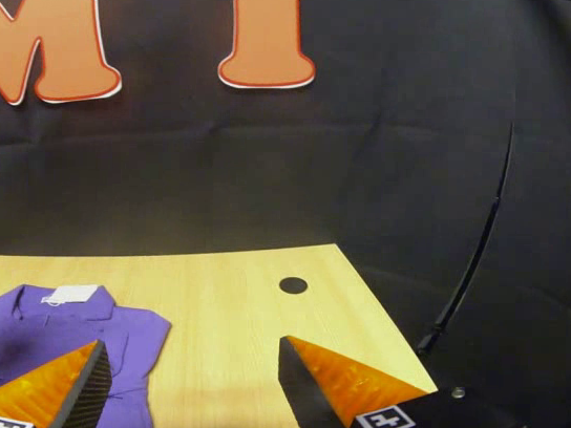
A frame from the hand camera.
How far is pixel 299,366 from where the picture was taken? Measure in centimeters.
Answer: Around 12.9 cm
Which is closer to the camera if you compare pixel 145,192 and pixel 98,105?
Answer: Pixel 98,105
Estimate the distance between the camera and pixel 41,292. Measure in centimeters.
Answer: Around 49.7 cm
how far away is pixel 299,366 from pixel 145,192
Measure in centimeters.
Answer: Around 54.4 cm
Say the depth of pixel 36,51. Measure in centimeters.
Answer: Around 36.3 cm
the depth at pixel 413,13? Measure in centimeters.
Answer: Around 48.7 cm
Tell me the distance from the camera to pixel 151,313. Measure in centimeters.
Answer: Around 50.4 cm
What's the length of the vector from pixel 36,51 to pixel 413,13? Measure in centimeters.
Answer: Around 65.7 cm
